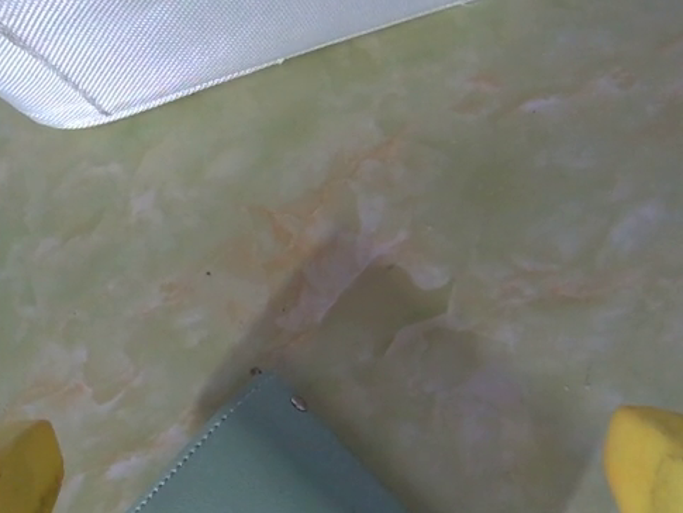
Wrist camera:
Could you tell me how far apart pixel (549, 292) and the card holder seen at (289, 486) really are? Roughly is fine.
11 cm
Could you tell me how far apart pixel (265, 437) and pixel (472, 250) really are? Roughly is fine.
10 cm
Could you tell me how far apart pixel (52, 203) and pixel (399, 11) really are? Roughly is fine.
17 cm
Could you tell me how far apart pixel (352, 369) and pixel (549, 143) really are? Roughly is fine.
11 cm
